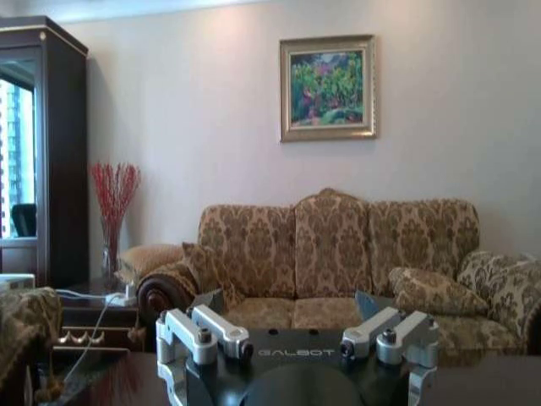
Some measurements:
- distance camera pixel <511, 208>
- 2.12 metres
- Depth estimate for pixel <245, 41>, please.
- 2.35 metres
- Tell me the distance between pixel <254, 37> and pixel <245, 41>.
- 0.08 metres
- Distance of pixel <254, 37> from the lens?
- 2.34 metres
